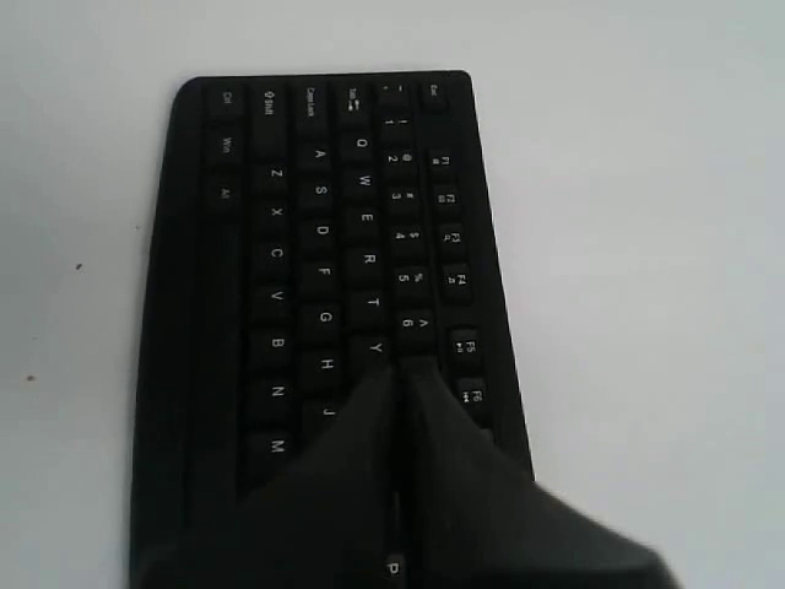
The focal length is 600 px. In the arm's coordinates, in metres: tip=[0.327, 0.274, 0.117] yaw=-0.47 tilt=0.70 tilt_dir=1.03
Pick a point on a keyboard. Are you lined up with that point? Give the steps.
Keyboard: at (323, 250)
Spot straight below the gripper: (367, 463)
Error right in the image ≈ -0.022 m
Error up in the image ≈ 0.083 m
Image right, in the arm's axes = (cos(yaw), sin(yaw)) = (cos(-0.47), sin(-0.47)) = (0.892, -0.453)
Image up, in the arm's axes = (-sin(yaw), cos(yaw)) = (0.453, 0.892)
Move = error right · image right + error up · image up = -0.022 · (0.892, -0.453) + 0.083 · (0.453, 0.892) = (0.018, 0.084) m
Target = tip + move = (0.327, 0.274) + (0.018, 0.084) = (0.345, 0.358) m
Distance to move = √(0.018² + 0.084²) = 0.086 m
Lined up (within 0.02 m)? 0.086 ≥ 0.02, so no
